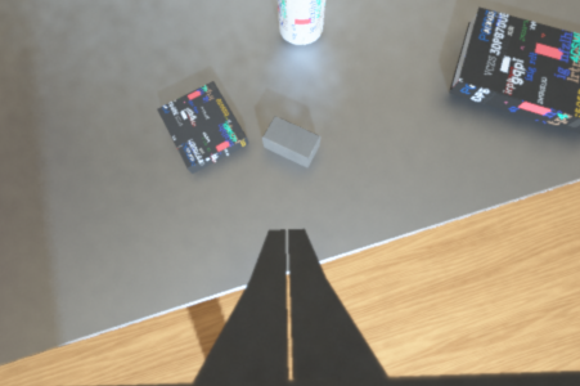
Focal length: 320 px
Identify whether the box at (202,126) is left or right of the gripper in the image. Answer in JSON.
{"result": "left"}
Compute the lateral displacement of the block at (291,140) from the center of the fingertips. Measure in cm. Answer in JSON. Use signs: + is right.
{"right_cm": 0.8}
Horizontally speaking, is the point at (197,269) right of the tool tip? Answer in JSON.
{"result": false}
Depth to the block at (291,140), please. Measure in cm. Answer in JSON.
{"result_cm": 39.7}
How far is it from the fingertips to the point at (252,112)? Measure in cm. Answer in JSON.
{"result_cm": 35.0}
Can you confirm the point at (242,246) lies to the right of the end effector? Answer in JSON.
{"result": false}
